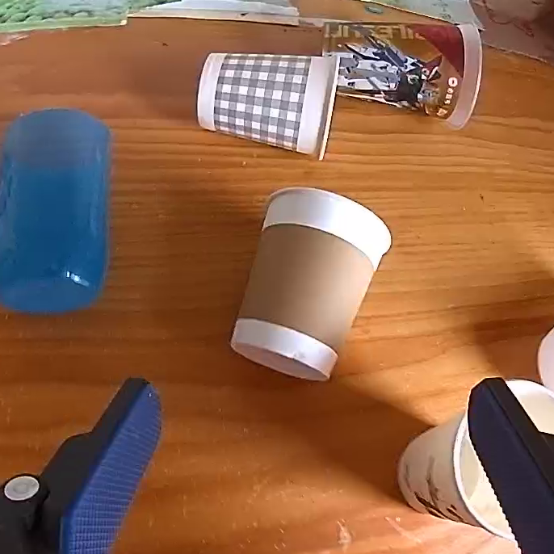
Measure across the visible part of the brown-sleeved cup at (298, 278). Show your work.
Real size ≈ 5.6 cm
Edge pixels: (254, 261), (360, 303)
Size in the image = sqrt((360 - 254)^2 + (303 - 261)^2) = 114 px
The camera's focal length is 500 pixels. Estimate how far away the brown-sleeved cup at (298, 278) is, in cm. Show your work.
Distance = focal length * real size / size in the image = 500 * 5.6 / 114 = 24.6 cm
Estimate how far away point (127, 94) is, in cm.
33.2
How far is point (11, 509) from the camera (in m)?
0.065
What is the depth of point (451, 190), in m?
0.360
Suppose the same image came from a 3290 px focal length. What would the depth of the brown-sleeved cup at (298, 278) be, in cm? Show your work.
Distance = focal length * real size / size in the image = 3290 * 5.6 / 114 = 161.6 cm
